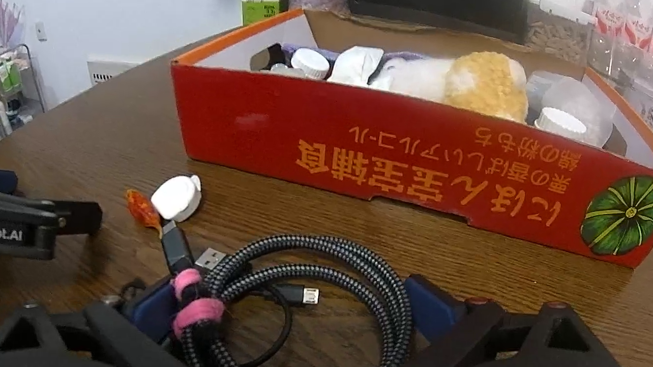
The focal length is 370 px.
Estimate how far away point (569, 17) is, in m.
0.351
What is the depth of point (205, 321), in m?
0.109
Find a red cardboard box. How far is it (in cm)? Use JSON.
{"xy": [516, 180], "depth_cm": 16.2}
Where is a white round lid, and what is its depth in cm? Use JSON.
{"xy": [177, 198], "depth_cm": 19.8}
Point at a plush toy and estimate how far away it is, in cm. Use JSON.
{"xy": [486, 82], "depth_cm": 19.3}
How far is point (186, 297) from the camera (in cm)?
11.9
